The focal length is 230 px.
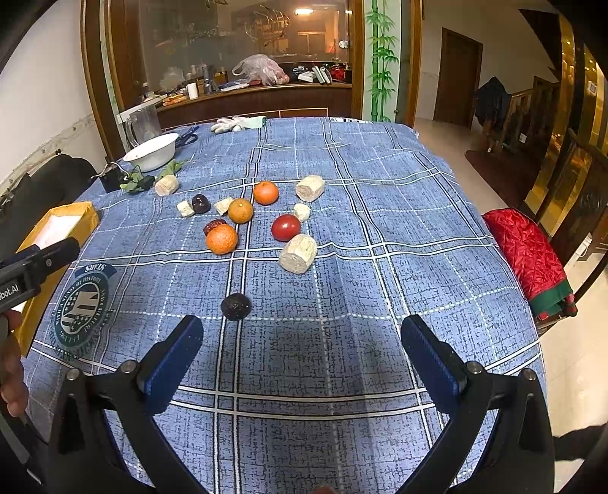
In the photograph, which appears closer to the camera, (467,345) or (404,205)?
(467,345)

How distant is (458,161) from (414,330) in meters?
3.001

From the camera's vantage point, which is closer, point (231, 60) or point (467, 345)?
point (467, 345)

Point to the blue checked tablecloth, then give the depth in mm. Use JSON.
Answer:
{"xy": [380, 236], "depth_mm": 256}

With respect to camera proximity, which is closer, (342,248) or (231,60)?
(342,248)

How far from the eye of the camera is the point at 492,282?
0.183 metres

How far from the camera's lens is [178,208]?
293mm

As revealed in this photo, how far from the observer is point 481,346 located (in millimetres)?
149

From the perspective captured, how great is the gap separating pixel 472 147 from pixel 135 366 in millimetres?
4041

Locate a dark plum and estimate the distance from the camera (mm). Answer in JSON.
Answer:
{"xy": [201, 203], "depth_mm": 302}

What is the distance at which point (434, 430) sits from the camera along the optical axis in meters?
0.114

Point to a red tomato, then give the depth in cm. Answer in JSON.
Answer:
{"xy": [285, 227], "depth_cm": 25.0}

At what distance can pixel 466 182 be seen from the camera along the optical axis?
183.7 centimetres

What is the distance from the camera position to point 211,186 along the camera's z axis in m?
0.361

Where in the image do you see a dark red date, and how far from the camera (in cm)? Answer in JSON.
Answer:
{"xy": [212, 225], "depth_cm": 26.6}

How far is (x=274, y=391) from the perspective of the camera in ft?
0.498

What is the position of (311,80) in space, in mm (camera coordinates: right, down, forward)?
(44, -720, 796)

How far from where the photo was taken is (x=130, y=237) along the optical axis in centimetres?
28.6

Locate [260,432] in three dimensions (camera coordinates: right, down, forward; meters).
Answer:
(-0.029, 0.130, 0.128)

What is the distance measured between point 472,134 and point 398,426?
15.762ft

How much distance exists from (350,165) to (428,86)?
4294mm
